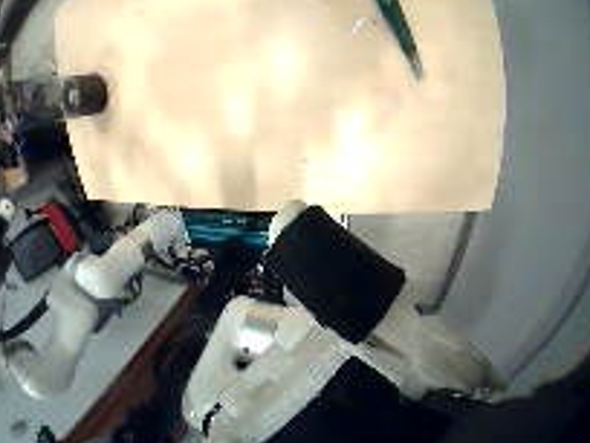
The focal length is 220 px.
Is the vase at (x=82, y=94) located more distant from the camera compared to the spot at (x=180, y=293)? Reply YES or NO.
NO.
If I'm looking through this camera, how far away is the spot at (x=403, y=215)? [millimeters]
1209 mm.
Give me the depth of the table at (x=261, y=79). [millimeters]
332 mm.
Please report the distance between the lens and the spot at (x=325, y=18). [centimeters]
26.3 cm.
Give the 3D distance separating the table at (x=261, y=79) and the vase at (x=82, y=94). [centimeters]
45.6 cm.
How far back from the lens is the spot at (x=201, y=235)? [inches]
24.8 in.
